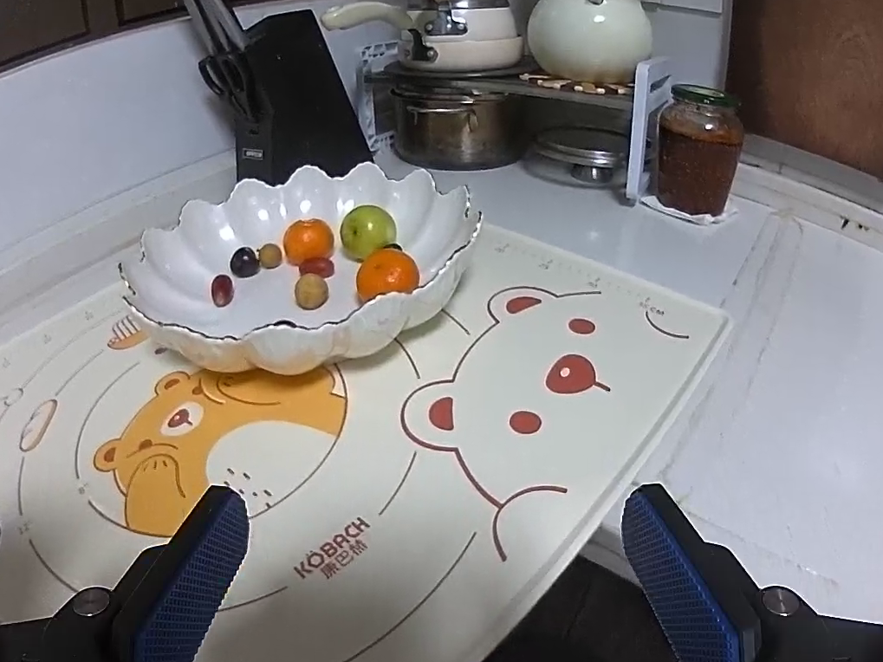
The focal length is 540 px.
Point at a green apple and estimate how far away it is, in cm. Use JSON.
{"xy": [367, 230], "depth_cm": 44.5}
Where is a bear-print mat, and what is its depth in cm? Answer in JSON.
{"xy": [600, 439], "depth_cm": 30.1}
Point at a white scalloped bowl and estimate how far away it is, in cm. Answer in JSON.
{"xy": [165, 265], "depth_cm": 41.6}
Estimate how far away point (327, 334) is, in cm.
29.9
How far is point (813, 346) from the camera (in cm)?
36.1
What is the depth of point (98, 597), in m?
0.070
